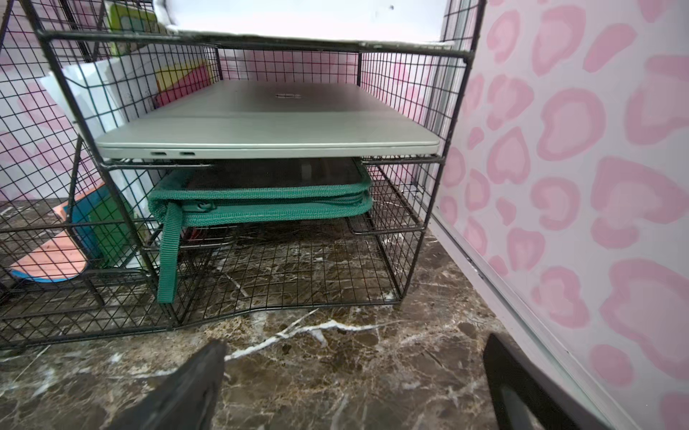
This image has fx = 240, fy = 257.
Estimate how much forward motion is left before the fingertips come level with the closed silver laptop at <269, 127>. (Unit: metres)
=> About 0.119 metres along the axis.
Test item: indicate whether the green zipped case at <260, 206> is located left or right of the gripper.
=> Left, that's it.
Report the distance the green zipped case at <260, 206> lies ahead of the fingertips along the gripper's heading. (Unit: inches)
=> Something like 4.8 inches.
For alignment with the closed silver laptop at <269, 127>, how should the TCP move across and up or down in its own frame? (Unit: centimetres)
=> Go 5.7 centimetres left and 6.4 centimetres up.
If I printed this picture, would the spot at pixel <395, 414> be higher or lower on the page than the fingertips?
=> The spot at pixel <395, 414> is lower in the picture.
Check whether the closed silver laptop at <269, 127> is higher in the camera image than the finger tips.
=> Yes.
